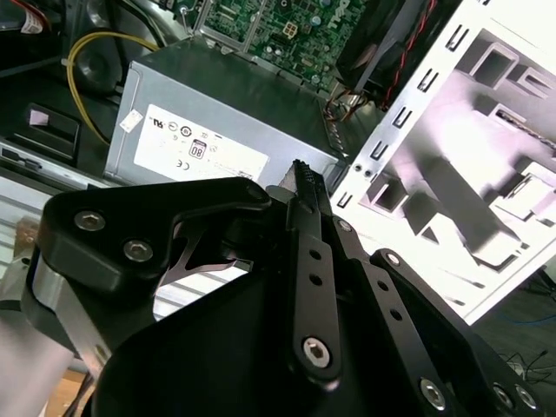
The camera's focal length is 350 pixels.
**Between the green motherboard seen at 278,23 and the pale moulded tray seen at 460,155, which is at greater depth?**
the pale moulded tray

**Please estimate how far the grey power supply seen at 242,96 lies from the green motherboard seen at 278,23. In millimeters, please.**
around 116 mm

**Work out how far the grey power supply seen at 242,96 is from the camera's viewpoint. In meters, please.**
around 0.228 m

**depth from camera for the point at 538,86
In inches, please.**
around 12.5 in

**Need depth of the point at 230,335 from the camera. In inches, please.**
around 2.8 in

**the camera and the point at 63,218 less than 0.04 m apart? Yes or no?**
no

